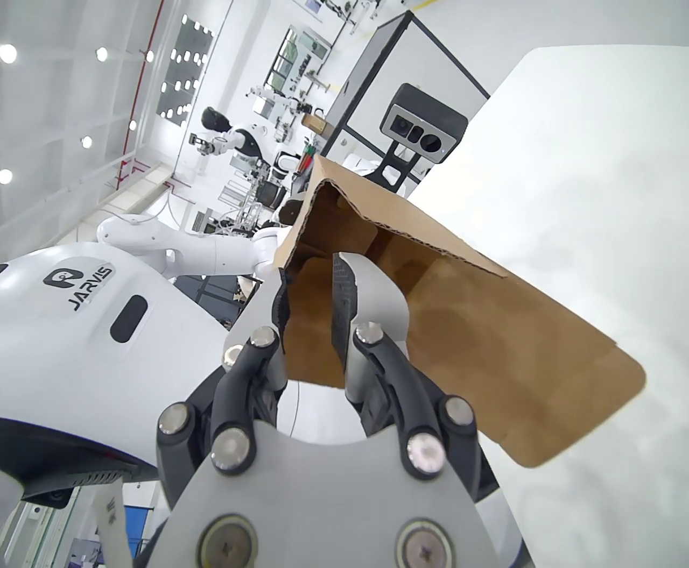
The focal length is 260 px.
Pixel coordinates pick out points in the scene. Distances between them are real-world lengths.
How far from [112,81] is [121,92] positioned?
1.196ft

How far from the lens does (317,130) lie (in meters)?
1.104

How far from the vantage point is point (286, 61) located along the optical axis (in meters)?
5.563

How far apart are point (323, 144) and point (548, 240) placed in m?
0.890

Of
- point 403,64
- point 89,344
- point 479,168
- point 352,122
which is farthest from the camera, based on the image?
point 352,122

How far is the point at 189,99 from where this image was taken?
18.188ft

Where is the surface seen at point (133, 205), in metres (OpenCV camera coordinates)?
(-3.961, -1.358, 5.026)

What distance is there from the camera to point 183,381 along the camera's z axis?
31.6 centimetres

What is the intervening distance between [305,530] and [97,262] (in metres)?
0.383

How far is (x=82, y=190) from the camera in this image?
456.8 centimetres

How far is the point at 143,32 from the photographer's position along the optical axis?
451.5 cm

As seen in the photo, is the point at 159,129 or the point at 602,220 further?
the point at 159,129

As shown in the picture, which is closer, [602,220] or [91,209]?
[602,220]

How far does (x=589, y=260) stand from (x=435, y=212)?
0.357 m

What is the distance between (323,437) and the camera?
383mm

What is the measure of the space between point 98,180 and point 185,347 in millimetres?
6595

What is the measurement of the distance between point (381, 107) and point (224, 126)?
5.450ft

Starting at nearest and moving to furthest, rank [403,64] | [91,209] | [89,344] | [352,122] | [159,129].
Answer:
[89,344]
[403,64]
[352,122]
[91,209]
[159,129]

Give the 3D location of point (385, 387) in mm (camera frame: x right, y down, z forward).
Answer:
(14, 32, 72)

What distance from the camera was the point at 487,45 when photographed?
1.832 meters

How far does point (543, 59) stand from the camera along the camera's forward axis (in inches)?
20.23

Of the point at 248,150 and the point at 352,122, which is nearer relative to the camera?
the point at 352,122

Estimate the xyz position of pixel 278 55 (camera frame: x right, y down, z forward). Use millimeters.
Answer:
(-1223, -4842, 5516)
